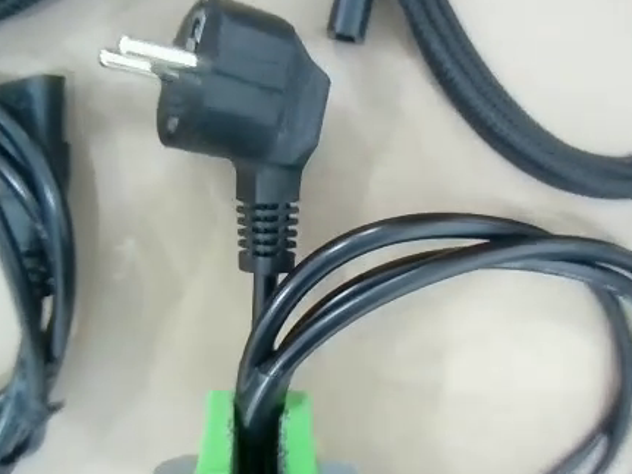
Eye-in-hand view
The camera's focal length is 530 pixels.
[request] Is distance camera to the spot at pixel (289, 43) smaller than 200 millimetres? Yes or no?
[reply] yes
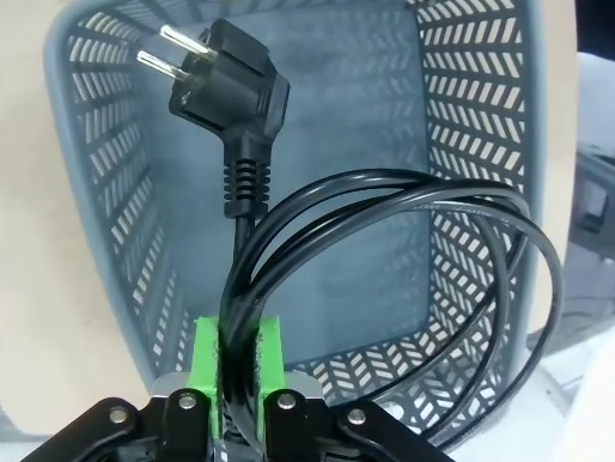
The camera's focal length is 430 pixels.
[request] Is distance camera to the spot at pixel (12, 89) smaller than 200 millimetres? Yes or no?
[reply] no
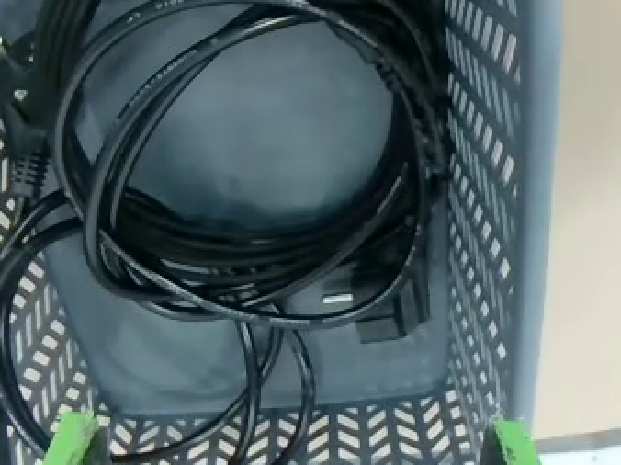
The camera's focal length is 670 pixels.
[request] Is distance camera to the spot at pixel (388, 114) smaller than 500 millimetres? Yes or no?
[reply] yes
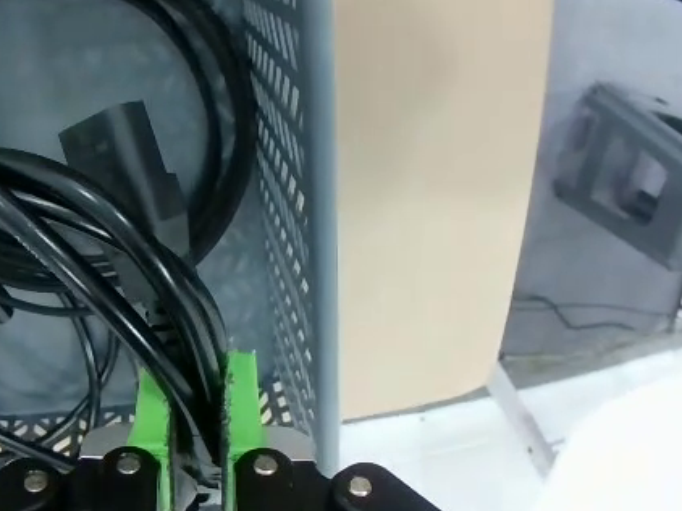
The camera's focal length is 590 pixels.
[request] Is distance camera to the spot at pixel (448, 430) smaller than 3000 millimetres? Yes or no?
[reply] yes
